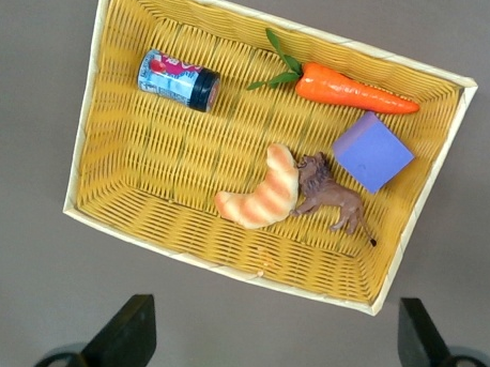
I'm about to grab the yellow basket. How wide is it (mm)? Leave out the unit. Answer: 381
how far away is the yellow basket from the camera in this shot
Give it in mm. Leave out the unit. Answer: 515
